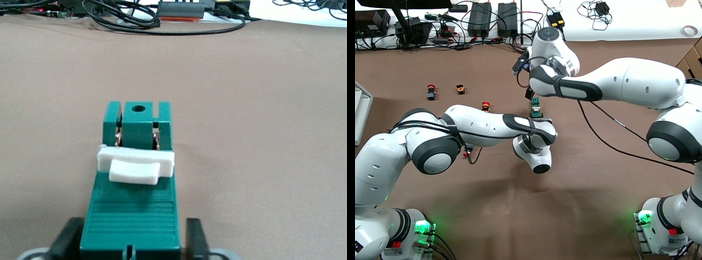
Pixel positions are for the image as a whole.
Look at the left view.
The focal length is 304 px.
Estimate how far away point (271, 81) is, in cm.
34.7
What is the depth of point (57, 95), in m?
0.310
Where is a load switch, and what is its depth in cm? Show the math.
Pixel: (132, 208)
Edge pixels: (91, 196), (176, 196)
Span in pixels = 176 - 91 = 85 px
Actual span: about 4.2 cm
Distance = focal length * actual span / span in pixels = 304 * 4.2 / 85 = 15.0 cm
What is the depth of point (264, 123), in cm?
27.1
